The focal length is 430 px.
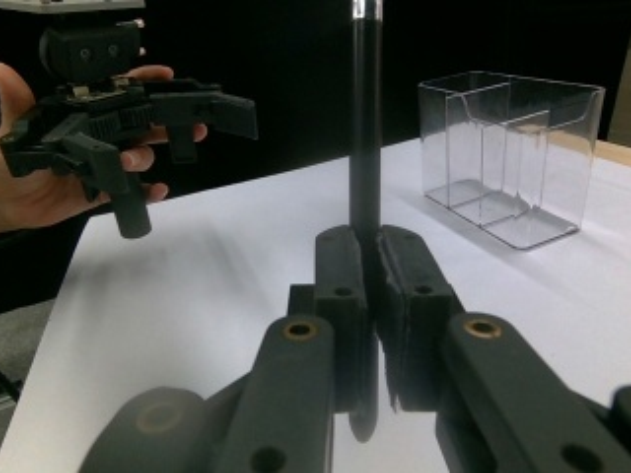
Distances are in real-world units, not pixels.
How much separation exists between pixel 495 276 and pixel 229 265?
196mm

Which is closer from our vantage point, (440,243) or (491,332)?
(491,332)

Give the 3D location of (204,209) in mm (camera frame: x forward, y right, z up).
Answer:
(448, -115, 28)

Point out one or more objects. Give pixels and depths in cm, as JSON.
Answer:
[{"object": "organizer", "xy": [509, 152], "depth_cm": 26.9}, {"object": "pen", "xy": [363, 127], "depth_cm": 8.3}]

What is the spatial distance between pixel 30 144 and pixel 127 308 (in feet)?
0.432

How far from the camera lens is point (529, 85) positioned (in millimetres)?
306

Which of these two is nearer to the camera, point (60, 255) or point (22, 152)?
point (22, 152)

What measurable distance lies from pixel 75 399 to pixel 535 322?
256 millimetres

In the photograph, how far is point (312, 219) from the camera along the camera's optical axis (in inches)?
15.17

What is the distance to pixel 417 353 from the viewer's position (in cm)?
7.4

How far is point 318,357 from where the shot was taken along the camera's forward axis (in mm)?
60

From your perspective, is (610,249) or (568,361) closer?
(568,361)

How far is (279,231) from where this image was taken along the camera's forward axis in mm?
376

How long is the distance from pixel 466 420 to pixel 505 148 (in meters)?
0.244

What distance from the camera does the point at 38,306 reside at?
175.1cm

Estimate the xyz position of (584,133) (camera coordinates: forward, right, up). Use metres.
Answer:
(0.261, 0.168, 0.065)

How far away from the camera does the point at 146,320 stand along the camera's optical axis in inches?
11.52

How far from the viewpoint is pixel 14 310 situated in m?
1.761
